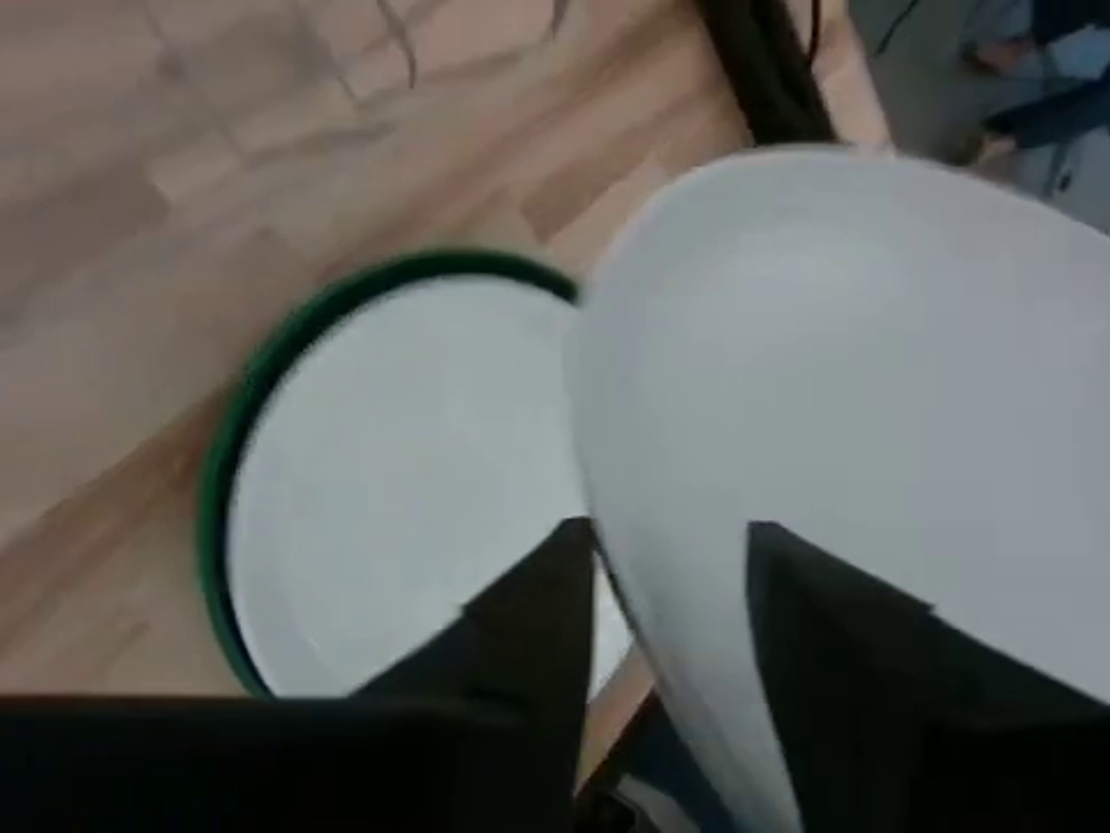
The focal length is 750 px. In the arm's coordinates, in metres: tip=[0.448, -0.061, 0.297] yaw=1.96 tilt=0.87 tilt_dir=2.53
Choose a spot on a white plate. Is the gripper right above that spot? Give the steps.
White plate: pixel (408, 477)
Spot straight below the gripper: (148, 507)
Gap right in the image ≈ 0.091 m
Gap up in the image ≈ 0.013 m
Image right, in the arm's axes = (cos(yaw), sin(yaw)) = (cos(1.96), sin(1.96)) = (-0.379, 0.925)
Image up, in the arm's axes = (-sin(yaw), cos(yaw)) = (-0.925, -0.379)
Move = gap right × image right + gap up × image up = 0.091 × (-0.379, 0.925) + 0.013 × (-0.925, -0.379) = (-0.047, 0.079) m
Goal = tip + move = (0.448, -0.061) + (-0.047, 0.079) = (0.401, 0.018) m
Length of the move = √((-0.047)² + 0.079²) = 0.092 m
Lined up (within 0.02 m)? 0.092 ≥ 0.02, so no
